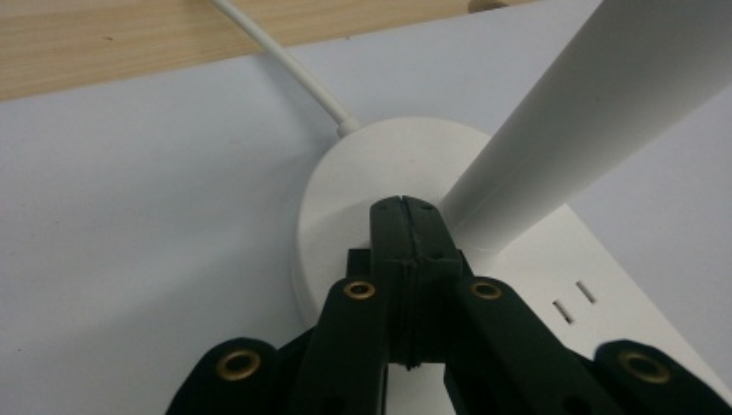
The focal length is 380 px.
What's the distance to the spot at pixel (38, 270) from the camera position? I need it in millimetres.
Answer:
117 mm
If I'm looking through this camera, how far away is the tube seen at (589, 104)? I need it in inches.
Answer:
2.4 in
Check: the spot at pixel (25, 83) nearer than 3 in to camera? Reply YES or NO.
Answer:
NO
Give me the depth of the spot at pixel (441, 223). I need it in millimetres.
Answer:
88 mm
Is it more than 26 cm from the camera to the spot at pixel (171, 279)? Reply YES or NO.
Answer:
NO
